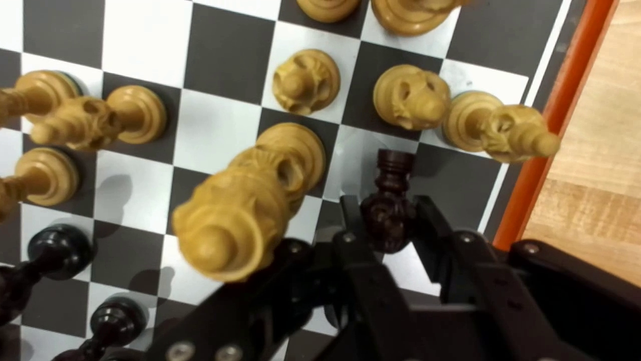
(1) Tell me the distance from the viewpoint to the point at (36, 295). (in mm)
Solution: 216 mm
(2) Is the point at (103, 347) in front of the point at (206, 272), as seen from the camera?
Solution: No
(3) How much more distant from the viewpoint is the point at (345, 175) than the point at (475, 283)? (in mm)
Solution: 90 mm
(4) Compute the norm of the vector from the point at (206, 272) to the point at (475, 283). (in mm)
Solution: 69 mm
